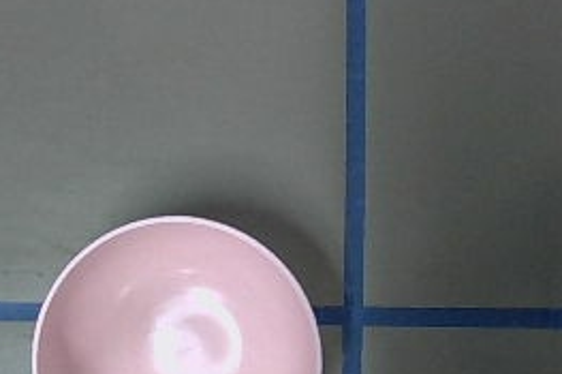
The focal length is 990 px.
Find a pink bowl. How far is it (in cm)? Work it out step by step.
Location: (176, 349)
Opposite edges: (33, 361), (319, 361)
Apparent span = 319 - 33 = 286 px
Real span ≈ 13.4 cm
Depth = focal length * real span / apparent span = 990 * 13.4 / 286 = 46.4 cm
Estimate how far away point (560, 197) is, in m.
0.494
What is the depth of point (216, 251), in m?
0.477
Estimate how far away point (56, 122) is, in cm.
51.6
